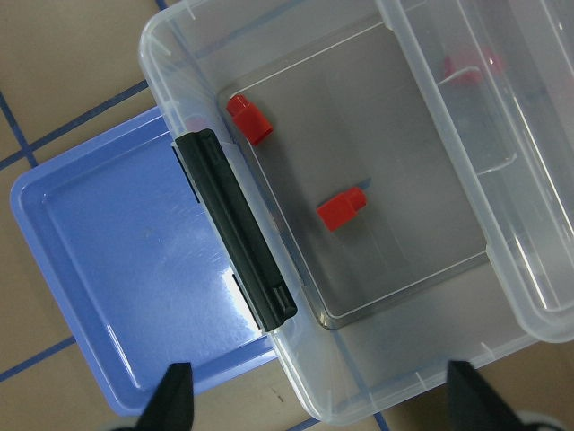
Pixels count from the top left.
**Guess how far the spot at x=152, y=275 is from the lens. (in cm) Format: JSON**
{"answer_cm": 52.8}

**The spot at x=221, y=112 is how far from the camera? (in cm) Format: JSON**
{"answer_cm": 51.1}

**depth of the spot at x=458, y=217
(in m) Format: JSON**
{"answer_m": 0.509}

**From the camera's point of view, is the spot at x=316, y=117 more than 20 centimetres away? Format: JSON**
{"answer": true}

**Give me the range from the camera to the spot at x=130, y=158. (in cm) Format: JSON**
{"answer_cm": 52.3}

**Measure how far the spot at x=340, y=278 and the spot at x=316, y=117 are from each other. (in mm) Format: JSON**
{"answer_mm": 202}

